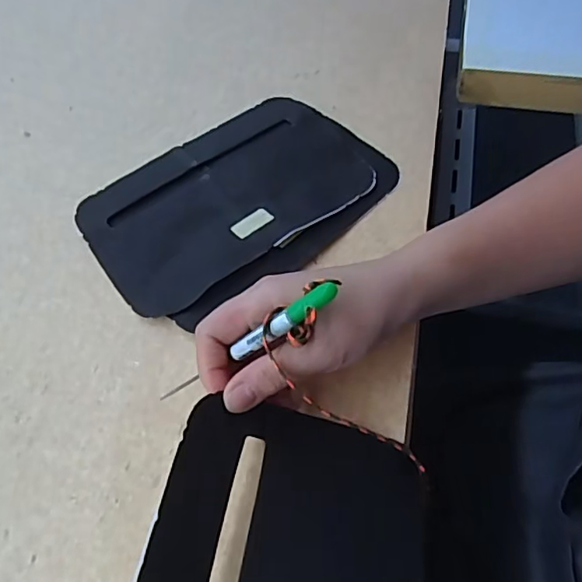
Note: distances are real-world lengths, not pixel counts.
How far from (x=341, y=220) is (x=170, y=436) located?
0.176 meters

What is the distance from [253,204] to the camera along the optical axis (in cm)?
38.1

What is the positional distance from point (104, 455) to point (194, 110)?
27.8 centimetres

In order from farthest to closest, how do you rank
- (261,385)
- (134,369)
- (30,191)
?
(30,191), (134,369), (261,385)

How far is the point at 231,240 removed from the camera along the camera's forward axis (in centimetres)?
36.9

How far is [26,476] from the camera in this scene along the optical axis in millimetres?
307

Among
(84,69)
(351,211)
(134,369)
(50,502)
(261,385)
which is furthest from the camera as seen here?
(84,69)

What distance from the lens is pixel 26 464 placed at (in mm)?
311

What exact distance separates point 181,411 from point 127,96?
0.936 feet

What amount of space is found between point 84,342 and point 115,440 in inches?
2.77

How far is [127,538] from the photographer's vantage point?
286mm

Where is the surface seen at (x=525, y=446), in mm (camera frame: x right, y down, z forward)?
(199, 132, 468)

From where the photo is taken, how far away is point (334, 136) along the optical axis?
417 millimetres

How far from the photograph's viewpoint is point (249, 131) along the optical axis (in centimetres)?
42.4

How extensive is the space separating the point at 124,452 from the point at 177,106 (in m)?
0.282

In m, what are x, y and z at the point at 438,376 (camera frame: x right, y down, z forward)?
(0.162, 0.094, 0.606)

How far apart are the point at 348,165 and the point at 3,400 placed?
27.4 centimetres

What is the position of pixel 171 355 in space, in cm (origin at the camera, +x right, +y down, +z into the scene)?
(-7.3, 4.0, 33.8)

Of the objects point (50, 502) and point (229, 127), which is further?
point (229, 127)

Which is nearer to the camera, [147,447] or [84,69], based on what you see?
[147,447]

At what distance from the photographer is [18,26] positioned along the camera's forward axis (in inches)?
20.67

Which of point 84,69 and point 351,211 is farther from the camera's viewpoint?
point 84,69

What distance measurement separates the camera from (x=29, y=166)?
43.3cm
